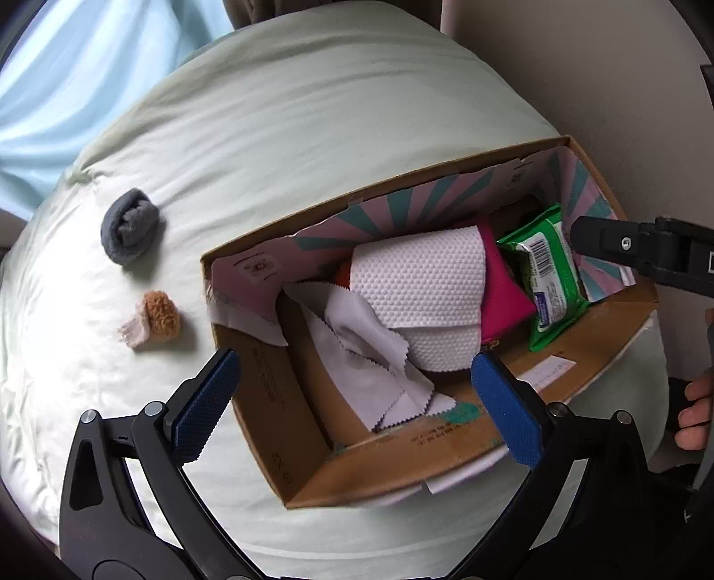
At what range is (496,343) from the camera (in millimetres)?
196

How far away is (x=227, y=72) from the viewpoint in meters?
0.336

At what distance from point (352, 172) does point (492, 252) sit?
166 mm

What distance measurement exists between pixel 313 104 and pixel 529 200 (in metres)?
0.287

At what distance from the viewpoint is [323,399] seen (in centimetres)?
21.2

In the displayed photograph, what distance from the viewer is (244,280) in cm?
18.4

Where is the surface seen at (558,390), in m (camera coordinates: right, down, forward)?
(0.122, 0.069, 0.123)

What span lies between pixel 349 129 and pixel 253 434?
12.33 inches

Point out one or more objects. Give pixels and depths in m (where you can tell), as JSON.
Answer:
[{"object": "green plastic wipes pack", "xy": [549, 277], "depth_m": 0.170}, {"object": "white zigzag-edged cloth", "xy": [379, 357]}, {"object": "open brown cardboard box", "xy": [313, 478], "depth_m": 0.149}, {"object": "balled-up grey sock", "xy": [130, 230], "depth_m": 0.237}, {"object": "white dimpled paper towel roll", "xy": [424, 286], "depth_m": 0.176}, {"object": "pale green bedspread", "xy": [277, 134], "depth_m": 0.299}]

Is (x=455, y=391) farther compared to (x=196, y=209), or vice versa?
(x=196, y=209)

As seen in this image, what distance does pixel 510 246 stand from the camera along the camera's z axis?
18.4cm

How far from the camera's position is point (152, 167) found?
31.4cm

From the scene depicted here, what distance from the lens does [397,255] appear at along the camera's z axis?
183 millimetres

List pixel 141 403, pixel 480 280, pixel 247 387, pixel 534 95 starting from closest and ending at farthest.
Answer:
pixel 247 387
pixel 480 280
pixel 141 403
pixel 534 95

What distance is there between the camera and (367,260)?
18.5 cm

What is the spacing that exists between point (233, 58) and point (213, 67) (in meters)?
0.038

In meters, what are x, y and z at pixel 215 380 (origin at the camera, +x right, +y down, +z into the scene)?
(-0.053, 0.039, 0.087)

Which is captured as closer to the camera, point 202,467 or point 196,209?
point 202,467
